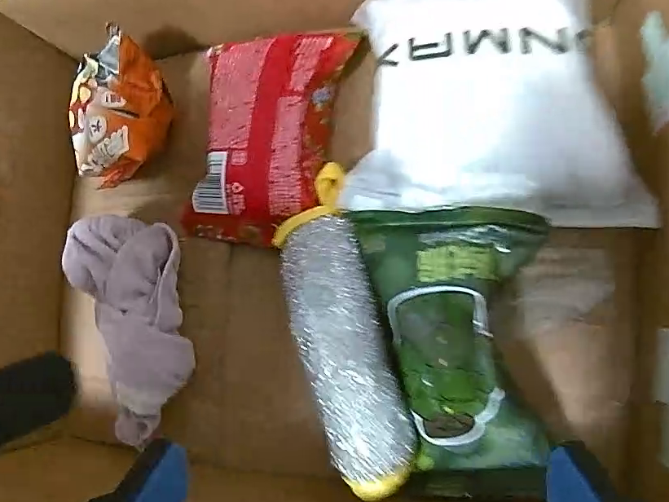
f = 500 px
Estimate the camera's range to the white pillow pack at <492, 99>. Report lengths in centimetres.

Around 16.5 centimetres.

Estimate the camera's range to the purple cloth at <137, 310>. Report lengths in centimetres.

Around 20.9 centimetres.

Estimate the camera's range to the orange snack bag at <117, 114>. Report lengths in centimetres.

Around 20.8 centimetres.

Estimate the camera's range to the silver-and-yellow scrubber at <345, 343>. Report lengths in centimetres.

Around 19.0 centimetres.

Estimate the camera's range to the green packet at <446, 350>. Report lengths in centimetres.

Around 17.4 centimetres.

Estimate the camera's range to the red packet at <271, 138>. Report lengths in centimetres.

Around 20.9 centimetres.

